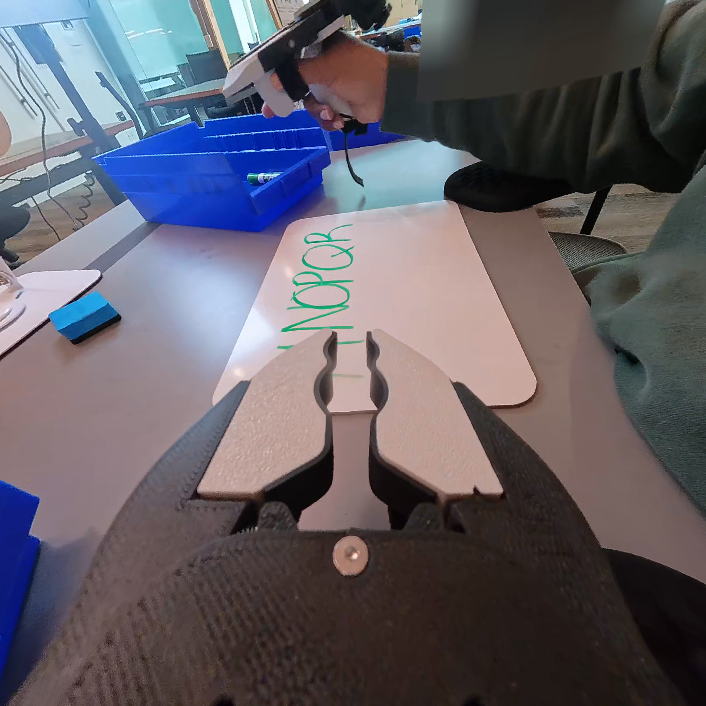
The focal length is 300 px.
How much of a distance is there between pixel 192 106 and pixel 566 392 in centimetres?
375.3

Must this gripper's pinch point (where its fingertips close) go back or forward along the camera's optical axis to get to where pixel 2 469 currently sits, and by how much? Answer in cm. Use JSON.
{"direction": "forward", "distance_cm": 6.9}

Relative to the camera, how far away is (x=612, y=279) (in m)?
0.227

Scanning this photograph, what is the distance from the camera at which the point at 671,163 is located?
29.1 cm

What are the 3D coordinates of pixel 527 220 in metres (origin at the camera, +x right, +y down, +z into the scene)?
(0.198, -0.150, 0.336)

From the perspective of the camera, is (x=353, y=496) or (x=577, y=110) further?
(x=577, y=110)

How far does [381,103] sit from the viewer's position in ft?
1.105

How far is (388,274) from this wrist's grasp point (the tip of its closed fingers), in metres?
0.179

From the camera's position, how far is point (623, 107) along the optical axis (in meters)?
0.278

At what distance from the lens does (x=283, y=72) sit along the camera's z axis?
30.3 centimetres

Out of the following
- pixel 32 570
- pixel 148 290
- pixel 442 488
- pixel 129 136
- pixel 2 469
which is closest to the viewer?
pixel 442 488

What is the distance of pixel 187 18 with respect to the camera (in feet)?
14.001

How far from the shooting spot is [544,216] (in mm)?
1757

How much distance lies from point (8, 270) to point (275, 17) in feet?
3.039

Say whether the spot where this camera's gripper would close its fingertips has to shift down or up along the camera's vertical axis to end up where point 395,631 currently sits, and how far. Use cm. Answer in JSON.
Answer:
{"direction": "down", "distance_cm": 4.8}

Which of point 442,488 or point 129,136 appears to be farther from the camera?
point 129,136

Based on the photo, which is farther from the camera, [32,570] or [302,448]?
[32,570]

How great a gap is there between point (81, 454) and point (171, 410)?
0.064 m

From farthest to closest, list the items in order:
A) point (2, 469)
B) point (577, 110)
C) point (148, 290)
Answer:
point (148, 290)
point (577, 110)
point (2, 469)

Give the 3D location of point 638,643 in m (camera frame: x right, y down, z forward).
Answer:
(0.043, 0.044, 0.044)

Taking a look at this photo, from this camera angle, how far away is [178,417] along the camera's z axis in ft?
0.724

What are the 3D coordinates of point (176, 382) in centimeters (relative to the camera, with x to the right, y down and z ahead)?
(-14.7, 2.5, 24.6)

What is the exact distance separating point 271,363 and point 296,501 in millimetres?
48

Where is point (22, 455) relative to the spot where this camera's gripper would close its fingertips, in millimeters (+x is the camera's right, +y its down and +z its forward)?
(-244, 85, 74)

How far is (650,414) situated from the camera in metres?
0.151

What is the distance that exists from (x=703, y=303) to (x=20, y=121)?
6.080m

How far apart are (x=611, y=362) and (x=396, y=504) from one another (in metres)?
0.207
